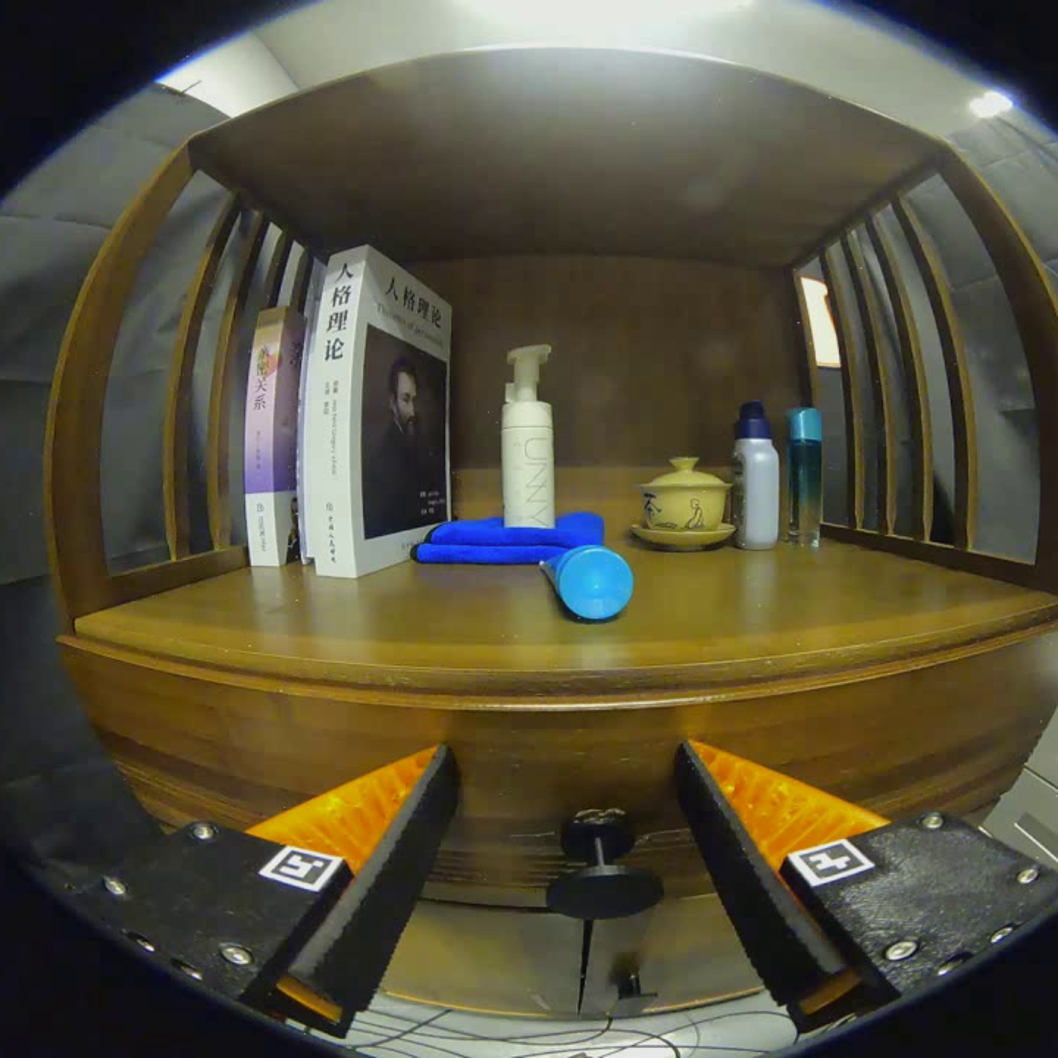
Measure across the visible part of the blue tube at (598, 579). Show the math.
Real size ≈ 3.4 cm
Edges: (557, 600), (629, 565)
Size in the image = √((629 − 557)² + (600 − 565)²) = 80 px
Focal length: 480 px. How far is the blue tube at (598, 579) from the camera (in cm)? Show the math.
Depth = focal length × real size / size in the image = 480 × 3.4 / 80 = 20.4 cm
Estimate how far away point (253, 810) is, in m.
0.149
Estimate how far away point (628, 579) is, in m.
0.197
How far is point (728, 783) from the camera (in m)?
0.115
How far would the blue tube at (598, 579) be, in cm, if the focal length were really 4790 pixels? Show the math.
Depth = focal length × real size / size in the image = 4790 × 3.4 / 80 = 203.6 cm
